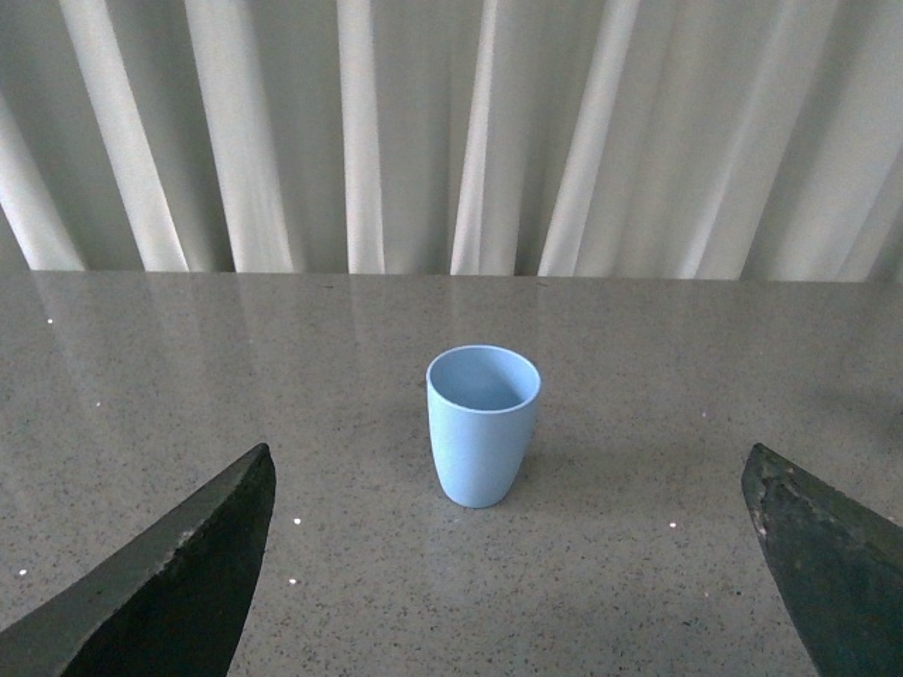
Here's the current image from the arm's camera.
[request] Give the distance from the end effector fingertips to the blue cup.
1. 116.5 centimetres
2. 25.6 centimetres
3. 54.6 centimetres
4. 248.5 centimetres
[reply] 2.
